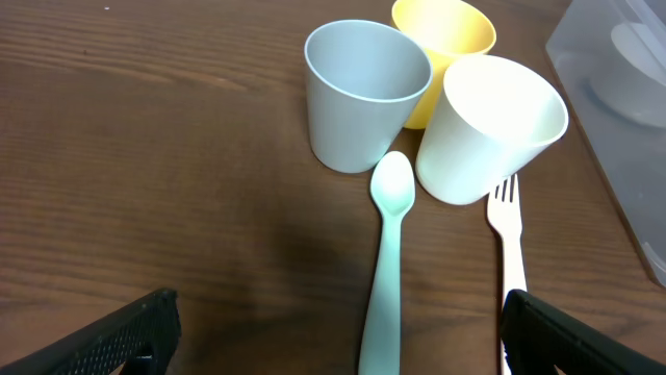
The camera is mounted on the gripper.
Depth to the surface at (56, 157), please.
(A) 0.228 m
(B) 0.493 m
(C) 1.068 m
(A) 0.228 m

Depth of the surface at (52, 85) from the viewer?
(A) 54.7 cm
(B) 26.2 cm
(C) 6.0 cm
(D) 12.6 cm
(B) 26.2 cm

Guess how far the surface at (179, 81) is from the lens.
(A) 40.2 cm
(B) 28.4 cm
(B) 28.4 cm

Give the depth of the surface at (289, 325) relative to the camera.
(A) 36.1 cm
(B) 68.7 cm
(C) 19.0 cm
(C) 19.0 cm

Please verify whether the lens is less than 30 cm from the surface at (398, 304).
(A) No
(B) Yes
(B) Yes

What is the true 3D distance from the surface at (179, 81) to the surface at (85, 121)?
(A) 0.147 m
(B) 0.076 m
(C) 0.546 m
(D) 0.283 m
(B) 0.076 m

